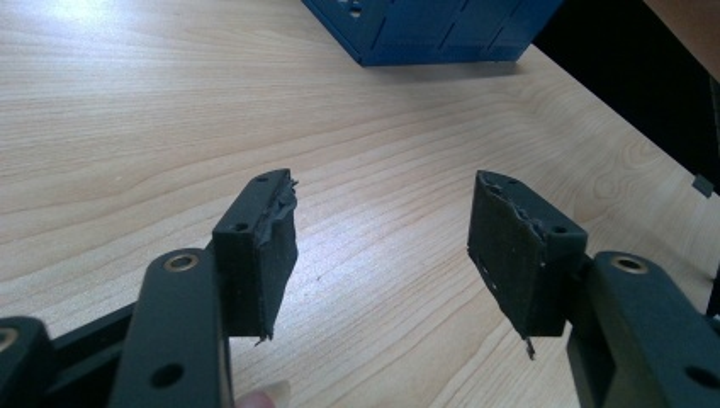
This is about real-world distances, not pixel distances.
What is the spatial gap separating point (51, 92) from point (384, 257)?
17.0 cm

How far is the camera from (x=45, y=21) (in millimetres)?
190

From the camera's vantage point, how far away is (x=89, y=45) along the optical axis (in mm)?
191

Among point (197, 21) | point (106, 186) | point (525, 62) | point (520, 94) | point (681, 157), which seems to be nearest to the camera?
point (106, 186)

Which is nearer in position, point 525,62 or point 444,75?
point 444,75

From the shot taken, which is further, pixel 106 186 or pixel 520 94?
pixel 520 94

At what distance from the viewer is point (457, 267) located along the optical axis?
0.632 feet

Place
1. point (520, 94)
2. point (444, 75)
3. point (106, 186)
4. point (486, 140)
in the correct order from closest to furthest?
1. point (106, 186)
2. point (486, 140)
3. point (444, 75)
4. point (520, 94)

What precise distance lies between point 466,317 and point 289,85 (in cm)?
17.2

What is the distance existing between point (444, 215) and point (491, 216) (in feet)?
0.383

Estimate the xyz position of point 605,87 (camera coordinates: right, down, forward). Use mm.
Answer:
(361, -172, 539)

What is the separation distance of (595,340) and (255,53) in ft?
0.797

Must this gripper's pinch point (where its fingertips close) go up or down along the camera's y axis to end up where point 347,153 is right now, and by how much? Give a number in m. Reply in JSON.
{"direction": "up", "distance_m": 0.025}

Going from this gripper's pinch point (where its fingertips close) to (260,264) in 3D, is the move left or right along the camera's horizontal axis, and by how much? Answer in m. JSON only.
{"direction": "left", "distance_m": 0.025}

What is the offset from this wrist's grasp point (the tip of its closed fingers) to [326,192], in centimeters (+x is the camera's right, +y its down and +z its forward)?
(-2.2, -0.1, 8.3)

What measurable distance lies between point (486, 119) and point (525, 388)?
0.711 ft

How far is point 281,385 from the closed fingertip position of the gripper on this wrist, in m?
0.077

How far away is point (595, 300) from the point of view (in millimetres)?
69

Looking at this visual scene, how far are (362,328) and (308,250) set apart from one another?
41mm

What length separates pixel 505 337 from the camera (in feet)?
0.577

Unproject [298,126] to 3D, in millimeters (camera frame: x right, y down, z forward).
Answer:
(-36, -45, 214)

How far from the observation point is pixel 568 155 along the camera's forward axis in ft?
1.078

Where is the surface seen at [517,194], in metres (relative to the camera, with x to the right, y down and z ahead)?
(0.040, -0.002, 0.093)

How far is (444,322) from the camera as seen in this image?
6.63 inches

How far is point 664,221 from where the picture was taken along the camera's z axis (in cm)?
32.0

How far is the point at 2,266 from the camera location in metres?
0.118
